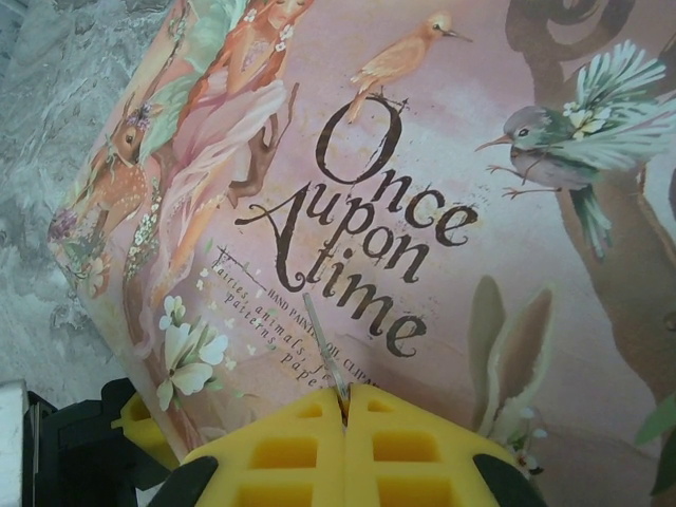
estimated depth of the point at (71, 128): 41.2 centimeters
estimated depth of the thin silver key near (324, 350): 10.2 centimeters
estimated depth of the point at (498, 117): 9.5 centimeters
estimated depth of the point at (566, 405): 7.6 centimeters
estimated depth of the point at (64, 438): 14.7 centimeters
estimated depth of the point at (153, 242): 14.8 centimeters
